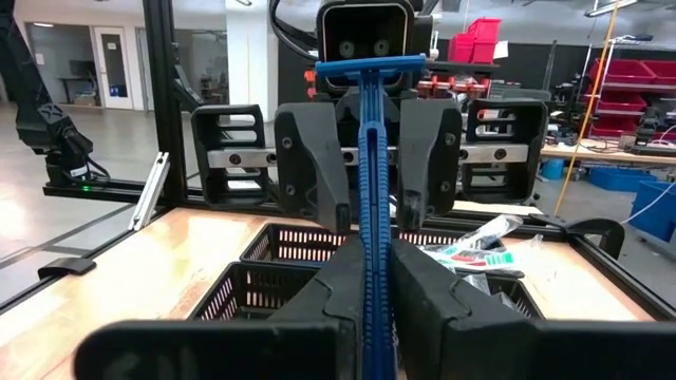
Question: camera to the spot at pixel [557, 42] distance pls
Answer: Close to 165.6 in.

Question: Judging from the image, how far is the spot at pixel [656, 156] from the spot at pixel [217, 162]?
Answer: roughly 102.5 in

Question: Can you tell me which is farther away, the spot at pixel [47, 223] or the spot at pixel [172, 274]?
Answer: The spot at pixel [47, 223], by depth.

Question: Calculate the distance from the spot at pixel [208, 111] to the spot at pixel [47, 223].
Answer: Around 119.8 in.

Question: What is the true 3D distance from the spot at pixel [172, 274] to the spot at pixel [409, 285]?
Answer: That's roughly 17.3 in.

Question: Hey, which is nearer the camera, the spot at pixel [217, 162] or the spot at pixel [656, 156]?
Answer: The spot at pixel [217, 162] is nearer the lens.

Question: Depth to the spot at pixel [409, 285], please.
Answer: Roughly 3.0 in.

